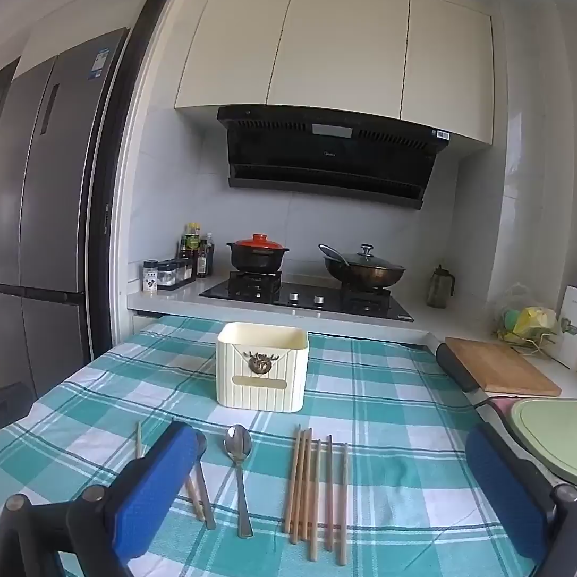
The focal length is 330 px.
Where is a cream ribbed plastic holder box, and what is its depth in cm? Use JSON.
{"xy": [260, 365], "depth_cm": 53.7}
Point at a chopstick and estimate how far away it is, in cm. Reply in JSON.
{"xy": [289, 499], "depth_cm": 36.7}
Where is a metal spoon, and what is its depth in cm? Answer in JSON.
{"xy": [236, 442], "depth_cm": 44.3}
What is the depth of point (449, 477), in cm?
43.4
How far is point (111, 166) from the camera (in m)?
0.770
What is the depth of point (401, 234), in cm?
148.4
